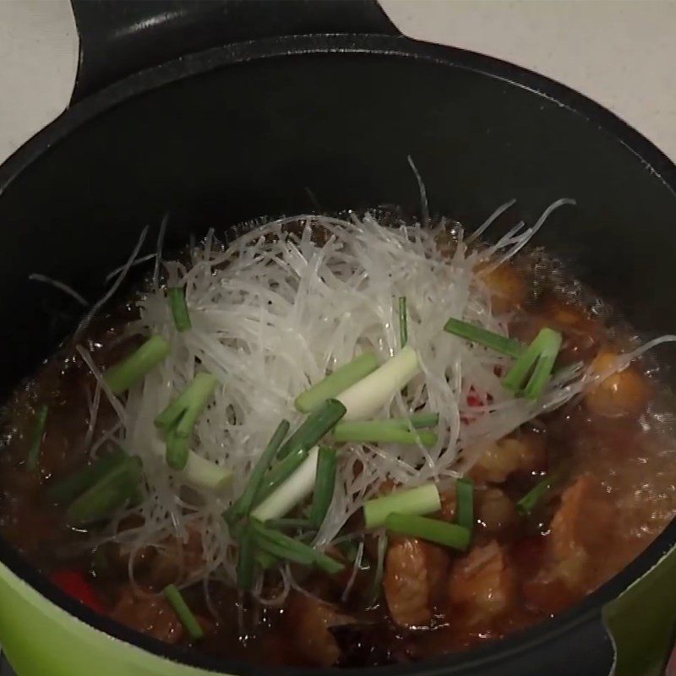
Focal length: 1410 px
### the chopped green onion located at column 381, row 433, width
0.8 centimetres

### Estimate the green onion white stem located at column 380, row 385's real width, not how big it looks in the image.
1.2 centimetres

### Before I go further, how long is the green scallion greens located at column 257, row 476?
4.1 centimetres

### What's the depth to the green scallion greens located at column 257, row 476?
49.6 centimetres

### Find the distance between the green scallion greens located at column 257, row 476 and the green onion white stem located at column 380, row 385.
5.9 centimetres

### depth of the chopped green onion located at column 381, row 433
50.5 centimetres

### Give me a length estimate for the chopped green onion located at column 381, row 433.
3.7 centimetres

